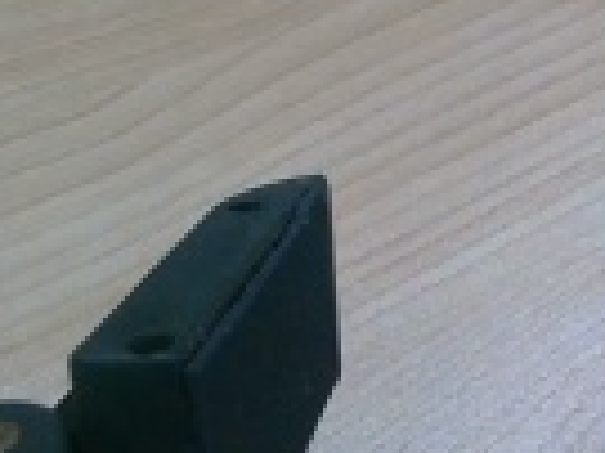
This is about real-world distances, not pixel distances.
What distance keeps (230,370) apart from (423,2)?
0.525 feet

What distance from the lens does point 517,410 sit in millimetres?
152

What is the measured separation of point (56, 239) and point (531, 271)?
0.279 feet

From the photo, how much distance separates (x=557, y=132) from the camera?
0.621ft

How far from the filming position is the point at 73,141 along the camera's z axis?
206 millimetres

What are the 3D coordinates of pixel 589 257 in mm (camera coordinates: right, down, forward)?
(51, 6, 168)

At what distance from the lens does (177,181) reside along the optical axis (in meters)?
0.20

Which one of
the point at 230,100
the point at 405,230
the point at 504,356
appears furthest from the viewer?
the point at 230,100

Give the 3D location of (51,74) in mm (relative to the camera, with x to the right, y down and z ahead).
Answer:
(-50, -32, 221)

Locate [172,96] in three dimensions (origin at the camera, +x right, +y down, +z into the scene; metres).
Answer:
(-0.025, -0.027, 0.211)

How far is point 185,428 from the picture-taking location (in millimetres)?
72

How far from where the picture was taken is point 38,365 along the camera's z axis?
0.17m

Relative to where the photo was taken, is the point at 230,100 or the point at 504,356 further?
the point at 230,100

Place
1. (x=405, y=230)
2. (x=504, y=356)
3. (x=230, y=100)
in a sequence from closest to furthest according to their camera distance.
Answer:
(x=504, y=356), (x=405, y=230), (x=230, y=100)

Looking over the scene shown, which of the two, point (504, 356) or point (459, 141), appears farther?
point (459, 141)

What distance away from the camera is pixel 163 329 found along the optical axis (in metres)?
0.08

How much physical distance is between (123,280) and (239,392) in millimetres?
105

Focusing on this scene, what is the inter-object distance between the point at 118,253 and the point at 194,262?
0.332 ft

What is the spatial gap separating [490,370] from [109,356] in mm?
96

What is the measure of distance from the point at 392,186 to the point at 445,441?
55 mm

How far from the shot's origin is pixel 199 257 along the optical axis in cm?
8.8

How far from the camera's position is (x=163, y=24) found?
22.7cm
